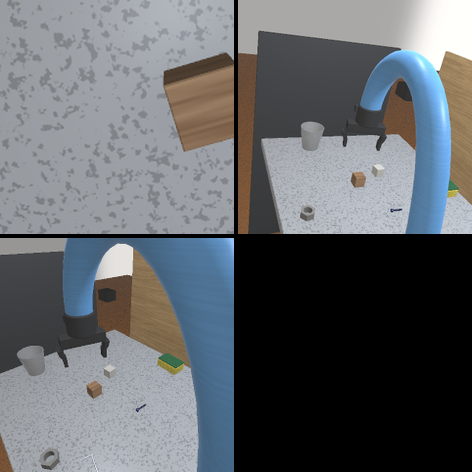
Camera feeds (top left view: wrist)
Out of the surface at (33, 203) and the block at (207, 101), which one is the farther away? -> The surface at (33, 203), it's more distant.
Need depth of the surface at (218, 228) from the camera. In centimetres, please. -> I'd say 26.7 centimetres.
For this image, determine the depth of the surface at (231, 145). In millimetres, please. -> Depth: 251 millimetres.
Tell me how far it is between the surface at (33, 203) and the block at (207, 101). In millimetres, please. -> Around 133 millimetres.
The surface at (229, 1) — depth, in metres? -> I'd estimate 0.228 metres.
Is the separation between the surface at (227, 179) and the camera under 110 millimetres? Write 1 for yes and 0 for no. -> 0
